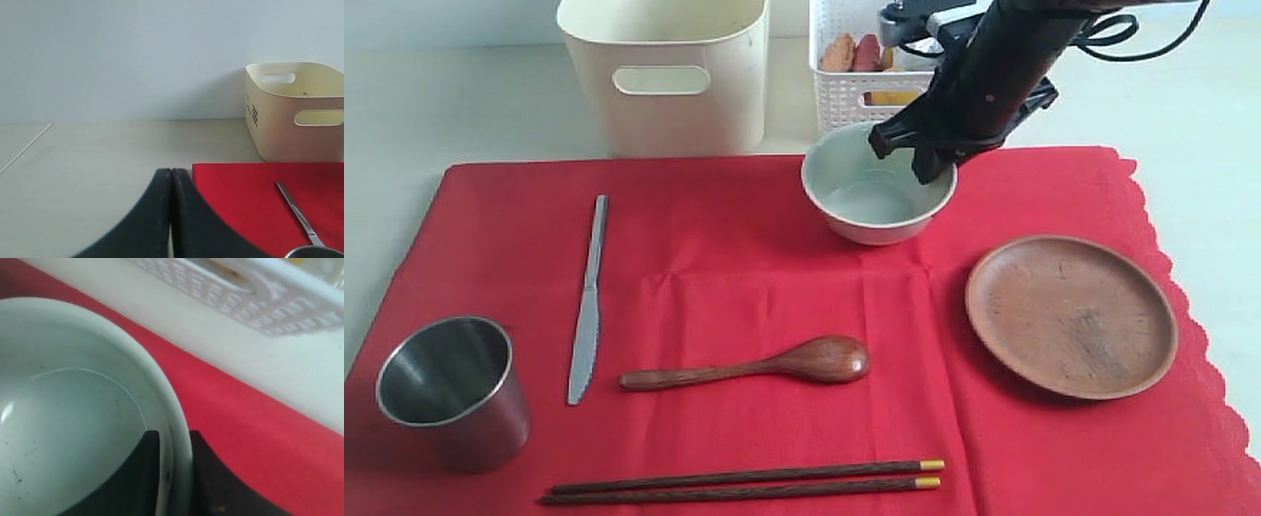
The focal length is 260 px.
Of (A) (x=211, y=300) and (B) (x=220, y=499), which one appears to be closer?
(B) (x=220, y=499)

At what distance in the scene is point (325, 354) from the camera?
0.148m

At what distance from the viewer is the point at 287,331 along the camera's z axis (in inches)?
4.65

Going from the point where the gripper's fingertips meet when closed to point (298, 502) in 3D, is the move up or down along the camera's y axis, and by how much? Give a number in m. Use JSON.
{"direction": "down", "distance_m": 0.035}

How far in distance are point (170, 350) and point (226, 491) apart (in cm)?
8.9

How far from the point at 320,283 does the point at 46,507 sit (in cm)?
14.7

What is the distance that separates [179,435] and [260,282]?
2.33 inches

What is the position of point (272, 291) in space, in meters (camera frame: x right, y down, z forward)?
(0.031, -0.026, 0.081)

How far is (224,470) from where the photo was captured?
84mm

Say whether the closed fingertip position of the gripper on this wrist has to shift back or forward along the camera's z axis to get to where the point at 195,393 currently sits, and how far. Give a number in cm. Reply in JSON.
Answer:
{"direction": "forward", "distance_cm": 2.6}

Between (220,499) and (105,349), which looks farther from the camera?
(105,349)

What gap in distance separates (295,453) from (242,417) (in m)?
0.034

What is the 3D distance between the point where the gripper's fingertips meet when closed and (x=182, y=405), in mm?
33

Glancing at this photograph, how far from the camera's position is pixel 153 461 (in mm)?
91

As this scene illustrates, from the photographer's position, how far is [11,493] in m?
0.133

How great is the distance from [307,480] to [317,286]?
11.7cm

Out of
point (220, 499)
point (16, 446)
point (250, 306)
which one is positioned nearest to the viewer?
point (220, 499)

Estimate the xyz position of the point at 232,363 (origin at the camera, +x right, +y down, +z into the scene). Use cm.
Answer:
(3.5, -0.8, 15.2)

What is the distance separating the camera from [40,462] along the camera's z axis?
0.135 metres

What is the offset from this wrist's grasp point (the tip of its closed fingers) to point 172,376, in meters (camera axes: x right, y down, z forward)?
(-0.001, -0.034, 0.027)

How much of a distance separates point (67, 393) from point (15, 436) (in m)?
0.034

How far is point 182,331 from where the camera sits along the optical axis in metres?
0.153

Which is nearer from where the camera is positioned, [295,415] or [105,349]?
[105,349]

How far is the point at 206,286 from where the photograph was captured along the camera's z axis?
0.387 feet

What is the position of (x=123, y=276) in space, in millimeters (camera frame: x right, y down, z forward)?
(-27, -58, 155)

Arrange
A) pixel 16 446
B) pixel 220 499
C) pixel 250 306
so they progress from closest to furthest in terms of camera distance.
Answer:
pixel 220 499 < pixel 250 306 < pixel 16 446

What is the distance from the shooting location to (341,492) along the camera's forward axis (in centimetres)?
14.3
